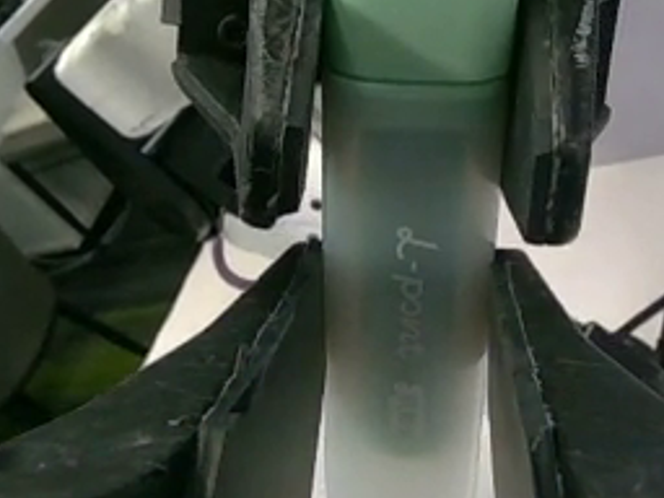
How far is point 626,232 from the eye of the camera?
2.558 ft

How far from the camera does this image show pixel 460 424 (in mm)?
154

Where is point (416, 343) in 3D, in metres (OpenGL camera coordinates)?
(0.012, -0.013, -0.147)

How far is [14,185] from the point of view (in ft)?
9.499

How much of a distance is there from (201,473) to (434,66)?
0.067 meters

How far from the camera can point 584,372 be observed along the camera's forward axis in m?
0.095

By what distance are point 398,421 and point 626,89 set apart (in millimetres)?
668

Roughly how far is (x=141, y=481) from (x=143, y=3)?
36.9 centimetres

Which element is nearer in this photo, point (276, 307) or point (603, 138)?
point (276, 307)

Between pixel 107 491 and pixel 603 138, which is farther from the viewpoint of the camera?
pixel 603 138

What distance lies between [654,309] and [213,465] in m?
0.593

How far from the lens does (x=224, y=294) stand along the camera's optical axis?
3.439 feet

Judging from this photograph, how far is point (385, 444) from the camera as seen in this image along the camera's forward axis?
0.156m

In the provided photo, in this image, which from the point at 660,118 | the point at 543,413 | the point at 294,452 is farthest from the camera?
the point at 660,118

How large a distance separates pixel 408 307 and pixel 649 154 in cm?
71.8

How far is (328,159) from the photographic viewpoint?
13.7 centimetres

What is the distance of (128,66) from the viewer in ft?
1.520

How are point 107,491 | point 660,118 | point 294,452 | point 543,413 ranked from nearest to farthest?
1. point 107,491
2. point 543,413
3. point 294,452
4. point 660,118

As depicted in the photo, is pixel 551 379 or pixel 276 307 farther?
pixel 276 307

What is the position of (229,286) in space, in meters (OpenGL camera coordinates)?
(-0.100, -0.035, -1.049)

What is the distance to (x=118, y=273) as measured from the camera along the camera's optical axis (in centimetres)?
280.6

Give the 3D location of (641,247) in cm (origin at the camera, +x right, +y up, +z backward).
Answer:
(23.6, 0.1, -76.1)

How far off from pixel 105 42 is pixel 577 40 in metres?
0.365
